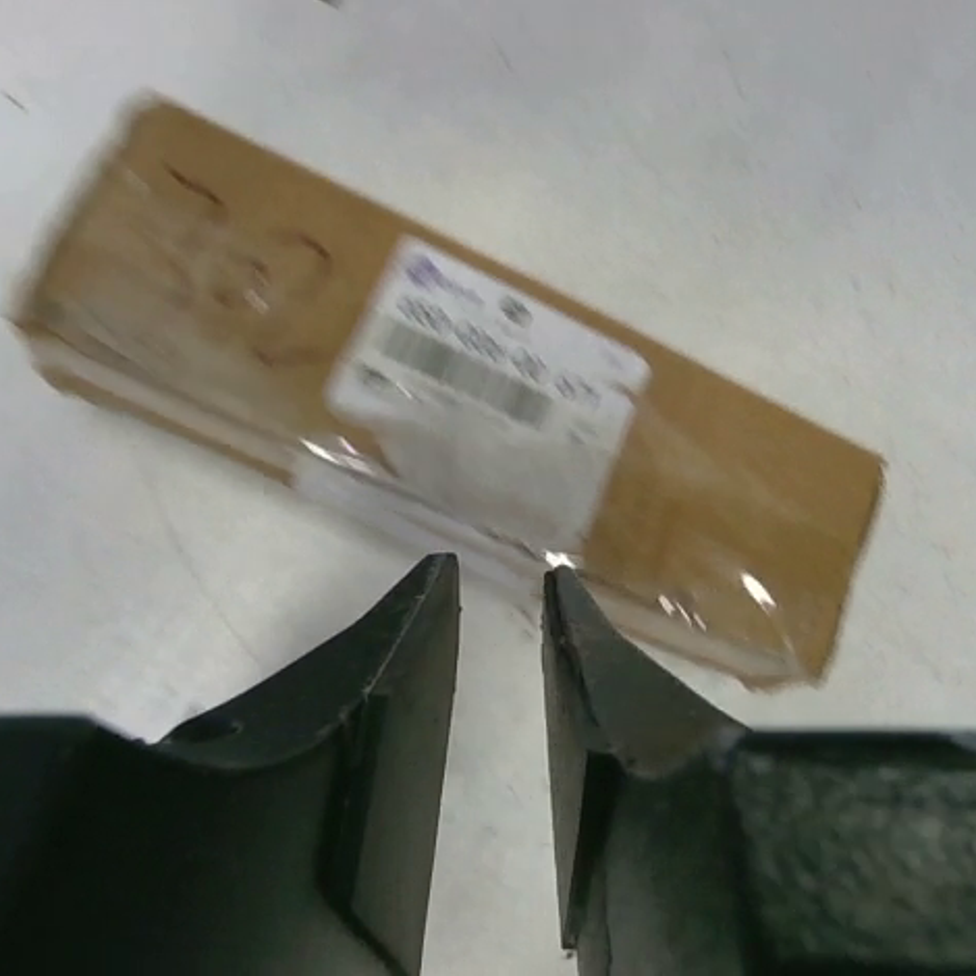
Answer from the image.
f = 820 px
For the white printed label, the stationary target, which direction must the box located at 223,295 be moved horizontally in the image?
right

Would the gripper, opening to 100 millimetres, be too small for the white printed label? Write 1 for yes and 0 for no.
0

